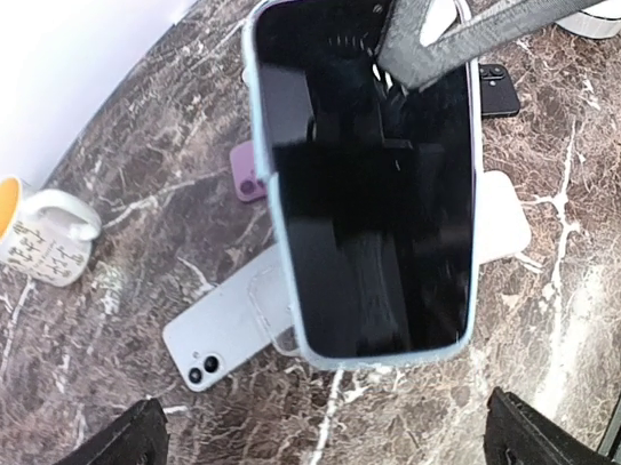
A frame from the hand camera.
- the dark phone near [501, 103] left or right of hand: Right.
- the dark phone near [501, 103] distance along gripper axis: 12 in.
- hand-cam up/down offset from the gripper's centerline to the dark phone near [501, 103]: 2 in up.
